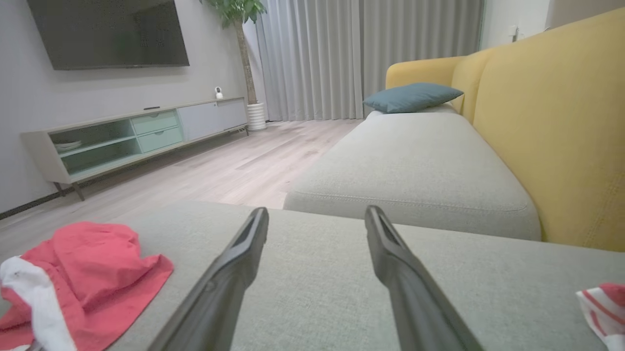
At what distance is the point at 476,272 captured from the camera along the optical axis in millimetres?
251

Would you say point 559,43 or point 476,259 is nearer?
point 476,259

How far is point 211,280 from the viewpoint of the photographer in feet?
0.23

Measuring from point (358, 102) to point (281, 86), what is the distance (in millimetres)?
1287

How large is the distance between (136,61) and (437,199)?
8.910 feet

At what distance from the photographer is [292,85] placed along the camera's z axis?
3810mm

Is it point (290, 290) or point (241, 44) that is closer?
point (290, 290)

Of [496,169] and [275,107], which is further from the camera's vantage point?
[275,107]

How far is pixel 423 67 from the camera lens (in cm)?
233.2

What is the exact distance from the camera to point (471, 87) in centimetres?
131.1

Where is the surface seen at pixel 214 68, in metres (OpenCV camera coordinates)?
(-1.232, -1.578, 2.973)

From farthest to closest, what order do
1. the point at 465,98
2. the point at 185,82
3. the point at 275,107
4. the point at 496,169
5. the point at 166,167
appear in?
the point at 275,107 → the point at 185,82 → the point at 166,167 → the point at 465,98 → the point at 496,169

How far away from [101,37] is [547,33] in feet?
8.99

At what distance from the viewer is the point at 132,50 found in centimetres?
203.9

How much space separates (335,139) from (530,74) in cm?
196.9

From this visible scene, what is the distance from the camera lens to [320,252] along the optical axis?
0.31 m

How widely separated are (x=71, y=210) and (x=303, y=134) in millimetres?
2200

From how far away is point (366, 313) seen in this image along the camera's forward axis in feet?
0.71

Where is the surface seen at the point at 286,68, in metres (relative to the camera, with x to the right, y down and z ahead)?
(-0.412, -1.982, 3.725)

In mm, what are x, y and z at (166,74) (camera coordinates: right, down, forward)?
(-1510, -1242, 2434)

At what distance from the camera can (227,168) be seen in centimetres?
194.9

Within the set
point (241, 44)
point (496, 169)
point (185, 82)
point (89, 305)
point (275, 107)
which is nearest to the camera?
point (89, 305)

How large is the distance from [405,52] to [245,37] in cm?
220.7
